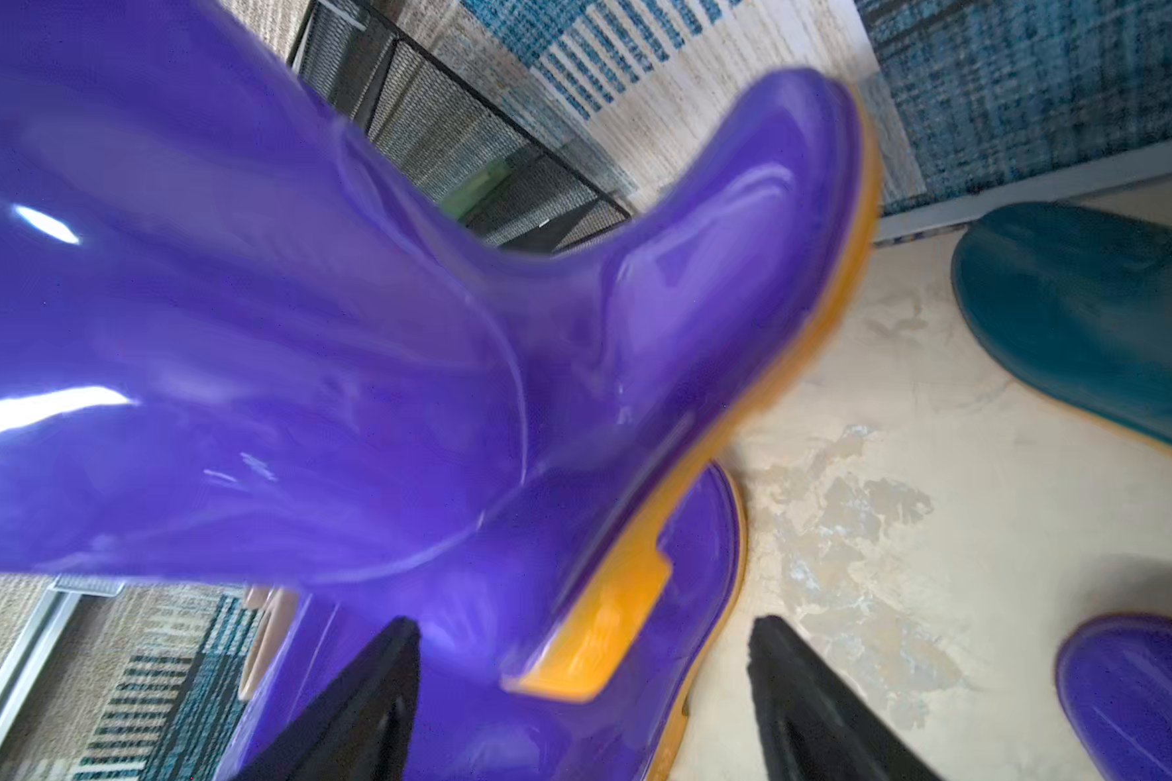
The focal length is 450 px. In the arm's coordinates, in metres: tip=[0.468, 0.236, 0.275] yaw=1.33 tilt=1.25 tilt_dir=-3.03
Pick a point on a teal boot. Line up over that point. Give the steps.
Teal boot: pixel (1093, 296)
Where the gripper would land: (932, 712)
Offset right in the picture ≈ 0.138 m
Offset up in the picture ≈ 0.140 m
Picture right, in the arm's axes = (cos(yaw), sin(yaw)) = (cos(1.33), sin(1.33)) = (0.238, 0.971)
Picture up, in the arm's axes = (-sin(yaw), cos(yaw)) = (-0.971, 0.238)
Move = offset right * picture right + offset up * picture up = 0.138 * (0.238, 0.971) + 0.140 * (-0.971, 0.238) = (-0.103, 0.167) m
Target = tip + move = (0.468, 0.236) + (-0.103, 0.167) = (0.365, 0.403) m
Distance to move = sqrt((-0.103)^2 + 0.167^2) = 0.196 m
Lined up to begin with (within 0.02 m)? 0.196 >= 0.02, so no
